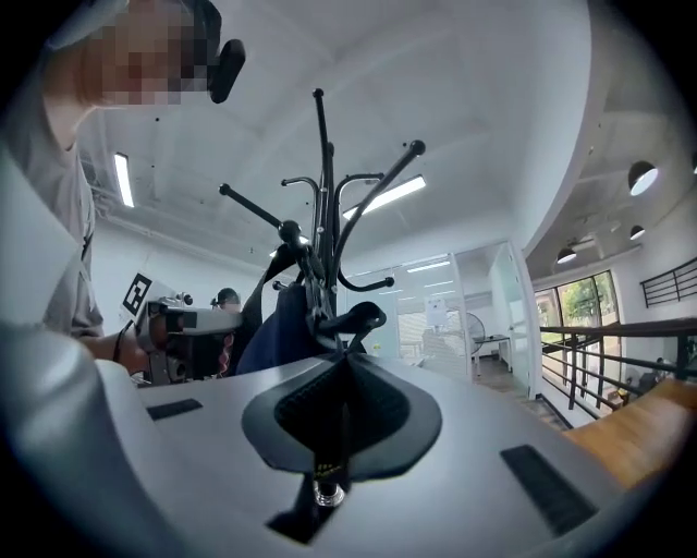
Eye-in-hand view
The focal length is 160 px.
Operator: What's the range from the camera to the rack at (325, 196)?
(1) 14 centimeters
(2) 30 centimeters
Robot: (2)
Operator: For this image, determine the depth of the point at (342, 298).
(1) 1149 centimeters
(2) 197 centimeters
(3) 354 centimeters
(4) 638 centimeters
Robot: (3)
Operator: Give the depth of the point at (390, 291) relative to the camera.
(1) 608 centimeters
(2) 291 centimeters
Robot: (2)
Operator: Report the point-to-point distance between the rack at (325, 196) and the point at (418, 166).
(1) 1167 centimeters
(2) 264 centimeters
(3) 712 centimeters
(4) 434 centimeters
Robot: (2)
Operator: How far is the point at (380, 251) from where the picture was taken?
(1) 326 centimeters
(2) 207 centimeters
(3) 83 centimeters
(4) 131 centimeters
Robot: (1)
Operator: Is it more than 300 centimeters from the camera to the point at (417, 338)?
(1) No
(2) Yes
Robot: (1)
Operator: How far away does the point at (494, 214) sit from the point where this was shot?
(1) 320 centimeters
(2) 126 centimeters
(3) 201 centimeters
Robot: (3)
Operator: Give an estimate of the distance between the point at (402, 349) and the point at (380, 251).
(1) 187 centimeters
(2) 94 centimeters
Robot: (1)
